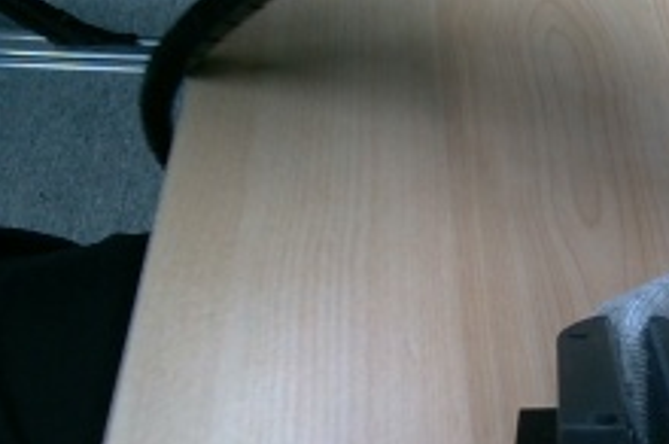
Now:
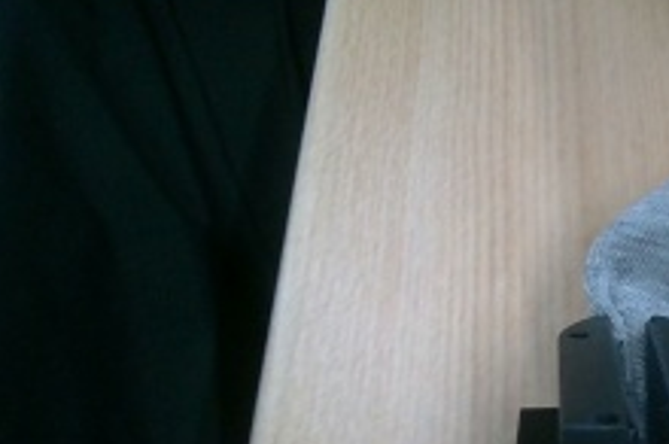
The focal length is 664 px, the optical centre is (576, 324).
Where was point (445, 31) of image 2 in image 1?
[238, 433]
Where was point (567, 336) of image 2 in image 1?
on the gripper
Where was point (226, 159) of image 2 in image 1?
out of view
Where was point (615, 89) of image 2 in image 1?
out of view
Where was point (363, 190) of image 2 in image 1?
out of view
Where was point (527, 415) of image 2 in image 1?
on the gripper
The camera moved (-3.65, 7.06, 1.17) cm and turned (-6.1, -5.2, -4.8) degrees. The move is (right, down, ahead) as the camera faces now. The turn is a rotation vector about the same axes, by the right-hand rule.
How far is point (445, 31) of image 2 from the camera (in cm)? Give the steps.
In image 1: (238, 433)
Lens distortion: small
With the camera's turn undone = (238, 433) rotated by (6.1, 5.2, 4.8) degrees = (309, 334)
Shift in y = 334 - 31 = 303 px
Pixels from centre = 334 - 324 = 10 px
Depth = (focal length * move down - pixels from centre * move ahead) / shift = (664 * 7.06 - 10 * 1.17) / 303 = (4687.84 - 11.7) / 303 = 4676.14 / 303 = 15.4 cm
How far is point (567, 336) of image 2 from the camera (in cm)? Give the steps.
In image 1: it moves with the camera, so can't triangulate
Estimated depth ~ 9.9 cm
